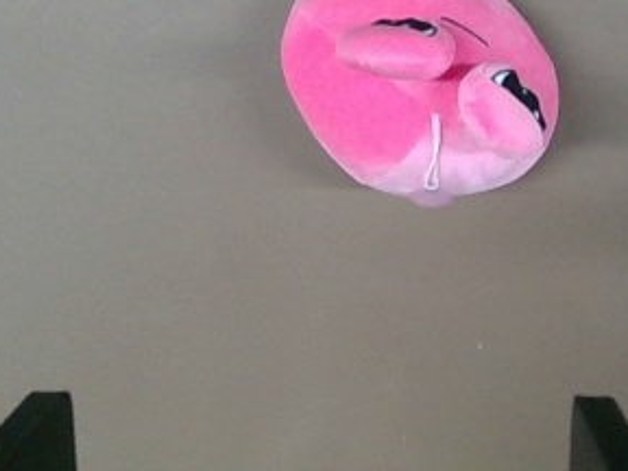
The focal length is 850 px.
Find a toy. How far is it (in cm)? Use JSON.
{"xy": [417, 73], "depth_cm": 44.6}
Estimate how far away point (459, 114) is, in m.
0.48
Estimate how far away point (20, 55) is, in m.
0.63
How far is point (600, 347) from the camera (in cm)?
63.9
